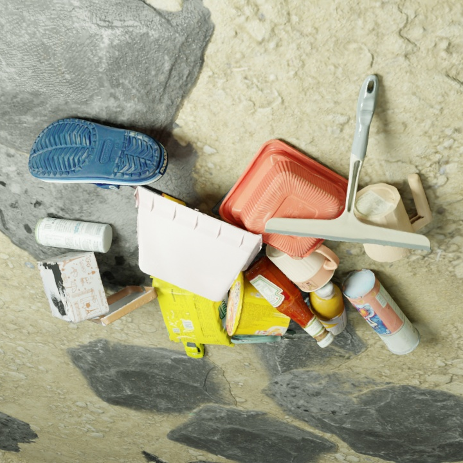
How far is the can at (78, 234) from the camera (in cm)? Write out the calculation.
Edges: (34, 230), (112, 239)
True span ≈ 15.8 cm
Apparent span = √((112 - 34)² + (239 - 230)²) = 79 px
Focal length ≈ 590 px
Distance = focal length · true span / apparent span = 590 · 15.8 / 79 = 118.0 cm
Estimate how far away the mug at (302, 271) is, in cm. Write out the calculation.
Edges: (269, 259), (338, 259)
True span ≈ 12.6 cm
Apparent span = 338 - 269 = 69 px
Distance = focal length · true span / apparent span = 590 · 12.6 / 69 = 107.7 cm
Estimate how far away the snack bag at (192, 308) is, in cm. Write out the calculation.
Edges: (153, 278), (233, 344)
True span ≈ 22.9 cm
Apparent span = √((233 - 153)² + (344 - 278)²) = 104 px
Distance = focal length · true span / apparent span = 590 · 22.9 / 104 = 129.9 cm
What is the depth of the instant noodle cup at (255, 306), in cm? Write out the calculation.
Edges: (224, 319), (290, 319)
True span ≈ 13.3 cm
Apparent span = 290 - 224 = 66 px
Distance = focal length · true span / apparent span = 590 · 13.3 / 66 = 118.9 cm
